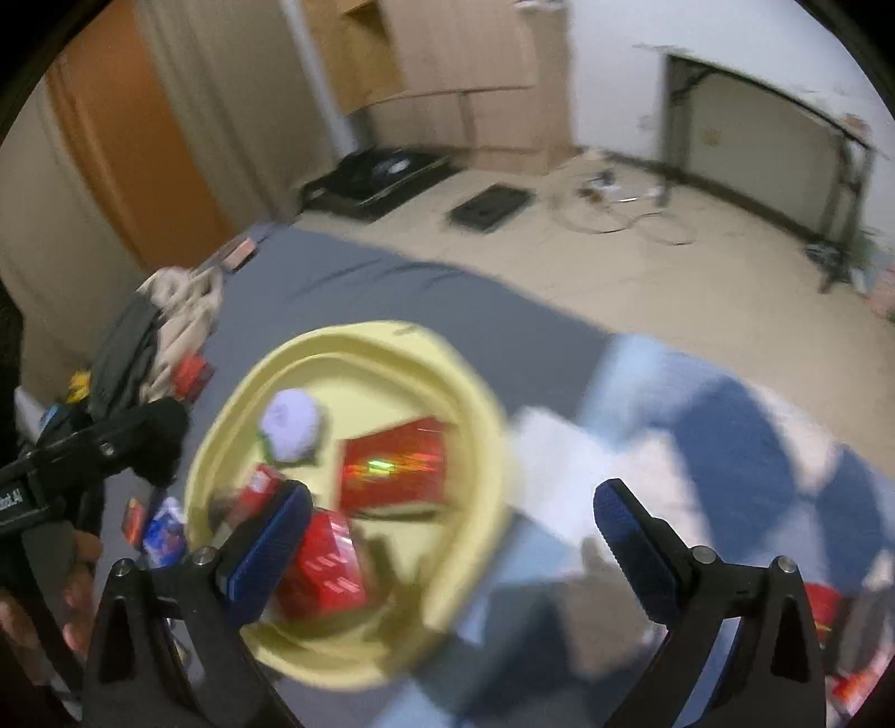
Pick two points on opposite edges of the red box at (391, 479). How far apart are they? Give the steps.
Actual size ~ 5.7 cm
Edge pixels: (389, 429), (393, 514)
Apparent size = sqrt((393 - 389)**2 + (514 - 429)**2) = 85 px
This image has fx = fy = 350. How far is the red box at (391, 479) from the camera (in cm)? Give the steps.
Depth = focal length * actual size / apparent size = 350 * 5.7 / 85 = 23.5 cm
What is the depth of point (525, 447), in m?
0.244
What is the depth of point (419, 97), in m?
1.338
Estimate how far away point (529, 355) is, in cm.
29.4
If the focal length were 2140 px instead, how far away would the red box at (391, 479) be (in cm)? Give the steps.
Depth = focal length * actual size / apparent size = 2140 * 5.7 / 85 = 143.5 cm
